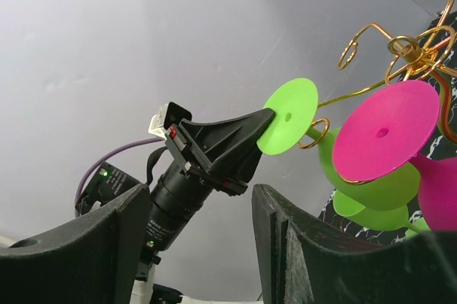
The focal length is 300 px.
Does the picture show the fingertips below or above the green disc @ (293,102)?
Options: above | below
below
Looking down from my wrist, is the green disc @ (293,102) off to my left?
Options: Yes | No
No
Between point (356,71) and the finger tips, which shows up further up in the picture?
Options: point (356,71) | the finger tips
point (356,71)
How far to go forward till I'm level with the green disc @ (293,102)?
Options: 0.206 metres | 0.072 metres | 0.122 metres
0.122 metres
